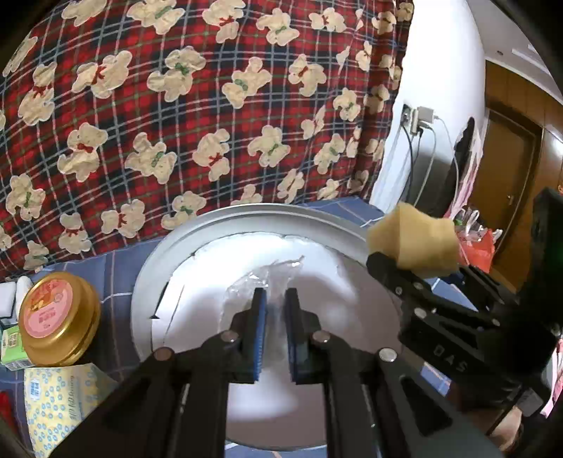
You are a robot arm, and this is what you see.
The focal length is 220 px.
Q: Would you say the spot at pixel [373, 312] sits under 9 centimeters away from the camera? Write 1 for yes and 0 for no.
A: 0
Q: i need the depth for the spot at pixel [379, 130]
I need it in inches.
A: 16.2 inches
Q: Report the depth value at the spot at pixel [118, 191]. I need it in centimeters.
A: 23.0 centimeters
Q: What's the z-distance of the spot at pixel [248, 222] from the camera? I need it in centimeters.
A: 29.2 centimeters
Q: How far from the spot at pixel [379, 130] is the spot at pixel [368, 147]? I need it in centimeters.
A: 5.4 centimeters
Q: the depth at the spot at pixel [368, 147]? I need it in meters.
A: 0.443 meters
